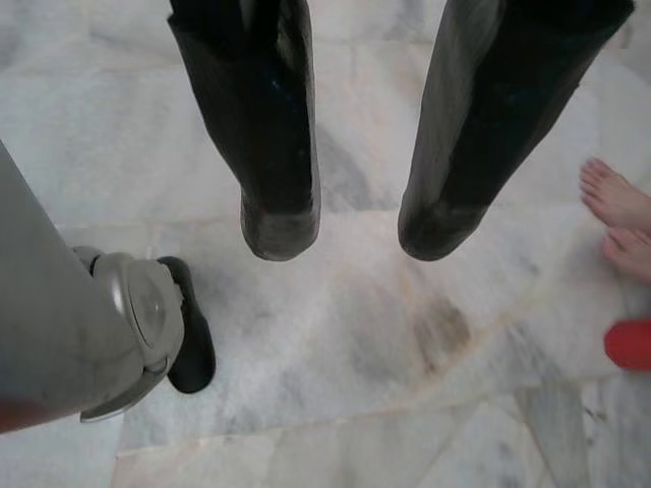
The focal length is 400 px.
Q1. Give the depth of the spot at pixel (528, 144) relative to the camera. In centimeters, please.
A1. roughly 6.1 cm

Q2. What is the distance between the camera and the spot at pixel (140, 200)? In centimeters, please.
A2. roughly 58.8 cm

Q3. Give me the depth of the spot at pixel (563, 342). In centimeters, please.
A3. roughly 66.2 cm

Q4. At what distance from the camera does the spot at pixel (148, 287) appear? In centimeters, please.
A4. roughly 30.0 cm

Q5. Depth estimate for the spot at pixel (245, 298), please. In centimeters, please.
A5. roughly 58.9 cm

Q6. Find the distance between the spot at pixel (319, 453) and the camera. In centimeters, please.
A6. roughly 56.8 cm

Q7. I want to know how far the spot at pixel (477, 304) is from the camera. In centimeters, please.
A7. roughly 64.7 cm

